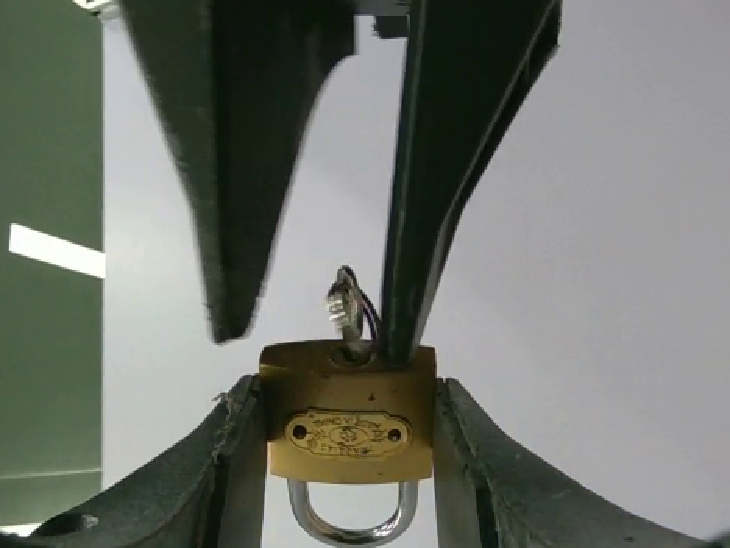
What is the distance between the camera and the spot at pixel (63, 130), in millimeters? 1489
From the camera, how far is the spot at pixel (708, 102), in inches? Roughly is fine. 25
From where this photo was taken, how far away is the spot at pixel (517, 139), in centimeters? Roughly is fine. 71
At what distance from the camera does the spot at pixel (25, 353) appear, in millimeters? 1337
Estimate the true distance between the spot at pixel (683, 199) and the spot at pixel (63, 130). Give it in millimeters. 1310
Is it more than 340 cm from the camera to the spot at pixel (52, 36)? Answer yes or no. no
